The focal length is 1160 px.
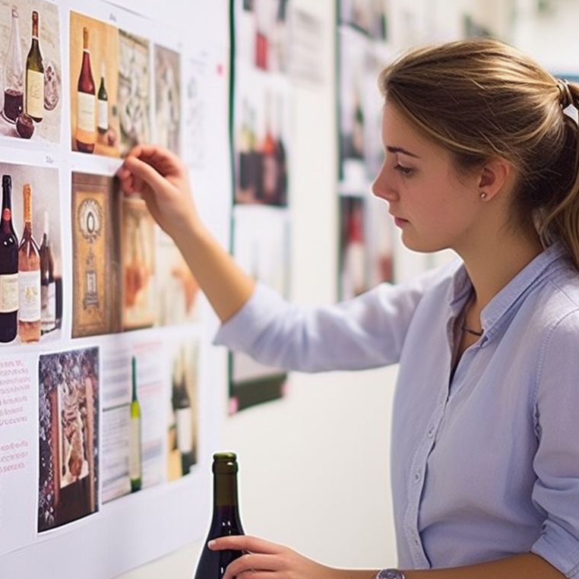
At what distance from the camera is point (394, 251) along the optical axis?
3153 millimetres

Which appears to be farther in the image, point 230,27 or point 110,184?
point 230,27

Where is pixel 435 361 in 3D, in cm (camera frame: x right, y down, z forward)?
(21, 10, 168)

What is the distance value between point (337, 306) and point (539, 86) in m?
0.56

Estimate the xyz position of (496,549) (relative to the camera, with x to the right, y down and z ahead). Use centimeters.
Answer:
(27, 34, 152)

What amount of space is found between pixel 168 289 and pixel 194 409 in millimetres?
209

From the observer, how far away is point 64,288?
1.44m

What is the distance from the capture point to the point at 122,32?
5.06 ft

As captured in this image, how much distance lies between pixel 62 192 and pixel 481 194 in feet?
1.82

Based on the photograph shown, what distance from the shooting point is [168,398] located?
1724 millimetres

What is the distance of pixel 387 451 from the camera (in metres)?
3.01

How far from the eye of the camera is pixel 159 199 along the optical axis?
164 centimetres

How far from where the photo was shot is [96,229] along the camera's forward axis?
151 centimetres

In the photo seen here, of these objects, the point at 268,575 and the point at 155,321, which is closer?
the point at 268,575

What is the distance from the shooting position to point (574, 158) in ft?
5.20

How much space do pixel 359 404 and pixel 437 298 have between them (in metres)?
1.04

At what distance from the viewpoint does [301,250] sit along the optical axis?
2414 mm

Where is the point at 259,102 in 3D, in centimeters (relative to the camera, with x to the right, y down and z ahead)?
(-5, -34, 210)

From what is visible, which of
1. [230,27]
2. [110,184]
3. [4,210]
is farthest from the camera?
[230,27]

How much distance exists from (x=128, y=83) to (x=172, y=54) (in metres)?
0.14

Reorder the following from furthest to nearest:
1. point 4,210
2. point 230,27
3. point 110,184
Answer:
1. point 230,27
2. point 110,184
3. point 4,210

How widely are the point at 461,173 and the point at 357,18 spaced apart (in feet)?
4.24

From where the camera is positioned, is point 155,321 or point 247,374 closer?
point 155,321
